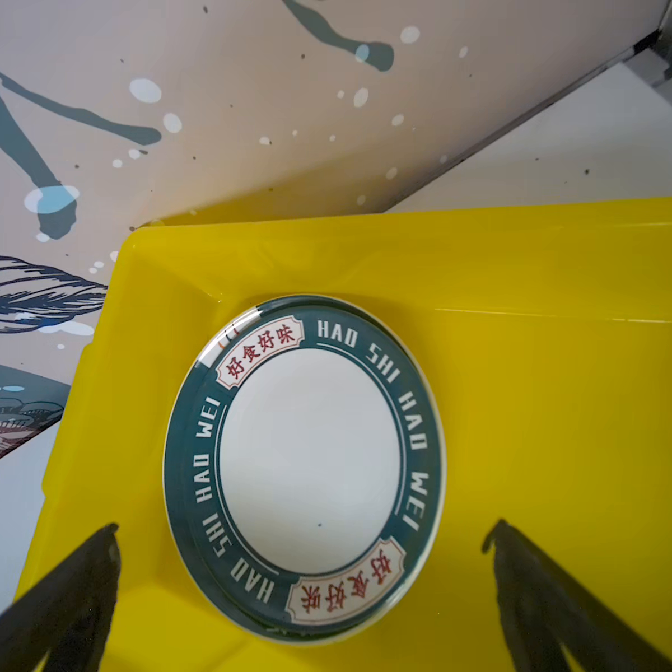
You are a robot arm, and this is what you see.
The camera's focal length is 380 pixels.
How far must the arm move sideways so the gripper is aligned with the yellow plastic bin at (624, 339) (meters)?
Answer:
Right: 0.170 meters
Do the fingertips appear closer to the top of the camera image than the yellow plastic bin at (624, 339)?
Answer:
No
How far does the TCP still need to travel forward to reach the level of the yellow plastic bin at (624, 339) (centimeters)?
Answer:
11.9 centimeters
